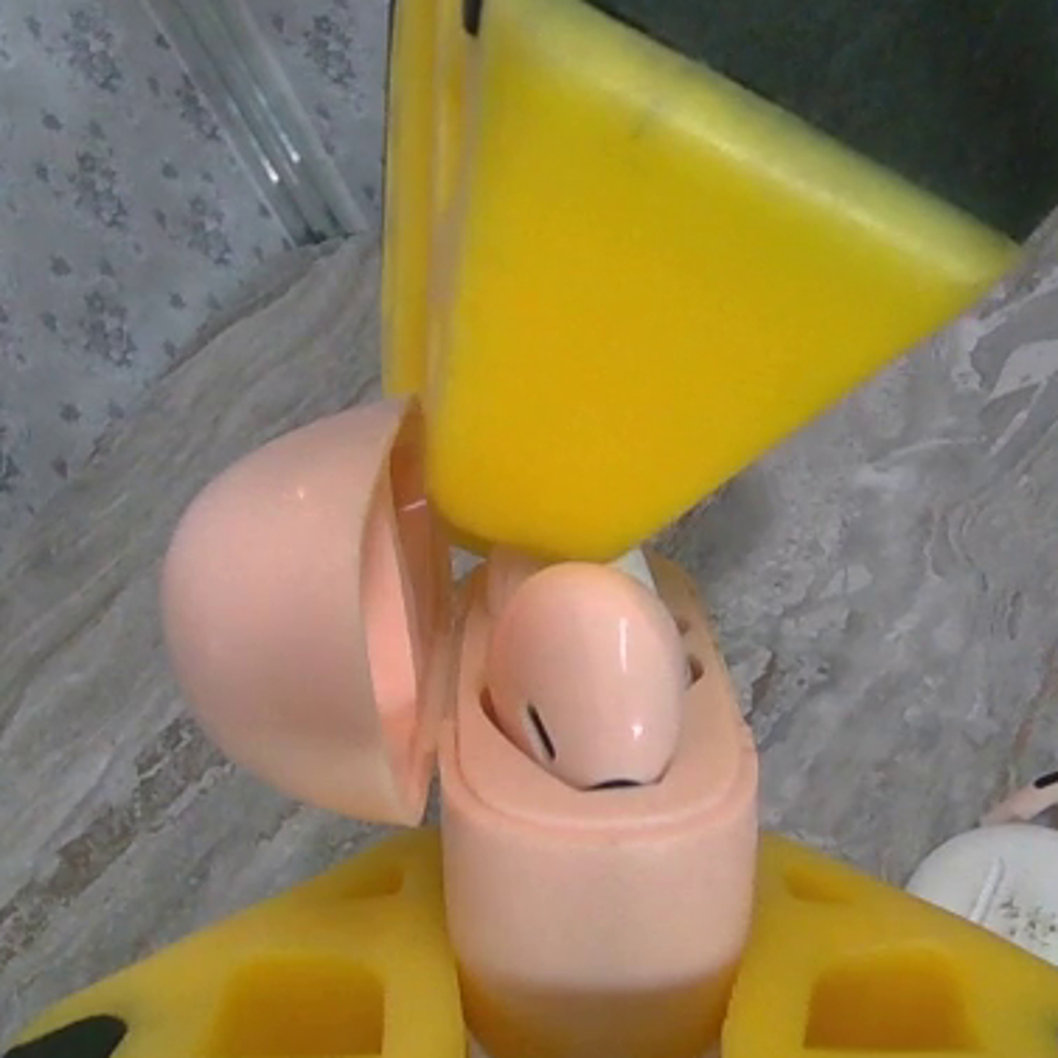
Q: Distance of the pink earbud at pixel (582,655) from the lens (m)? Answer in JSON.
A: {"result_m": 0.07}
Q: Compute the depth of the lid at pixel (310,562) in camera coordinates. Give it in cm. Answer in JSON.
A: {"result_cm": 7}
